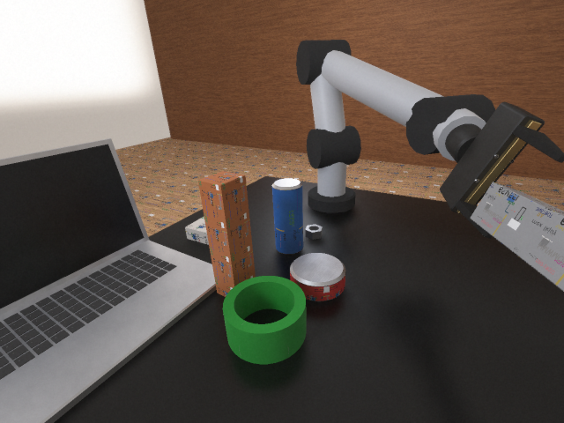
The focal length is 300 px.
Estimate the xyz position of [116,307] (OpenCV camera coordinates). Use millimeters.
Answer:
(-236, 138, 421)

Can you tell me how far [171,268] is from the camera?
0.503m

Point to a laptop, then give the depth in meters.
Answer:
[79, 279], 0.486 meters

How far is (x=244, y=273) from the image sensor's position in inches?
17.16

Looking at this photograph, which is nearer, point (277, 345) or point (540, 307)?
point (277, 345)

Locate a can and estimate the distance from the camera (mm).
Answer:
(318, 276), 430 mm

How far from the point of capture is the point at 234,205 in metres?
0.388

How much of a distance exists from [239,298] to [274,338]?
81 millimetres

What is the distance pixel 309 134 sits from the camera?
2.253 ft

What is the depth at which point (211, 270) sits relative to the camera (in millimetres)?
493

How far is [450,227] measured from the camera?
2.019 feet

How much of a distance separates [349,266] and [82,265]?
0.455m

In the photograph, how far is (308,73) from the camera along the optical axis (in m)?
0.637

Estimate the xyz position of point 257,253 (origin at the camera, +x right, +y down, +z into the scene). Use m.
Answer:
(-0.046, 0.079, 0.558)

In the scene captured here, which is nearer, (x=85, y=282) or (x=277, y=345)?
(x=277, y=345)

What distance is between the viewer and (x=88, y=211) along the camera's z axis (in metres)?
0.507

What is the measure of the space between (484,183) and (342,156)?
33.7 centimetres

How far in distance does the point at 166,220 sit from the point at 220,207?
2.076m

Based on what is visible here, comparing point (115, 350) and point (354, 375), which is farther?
point (115, 350)
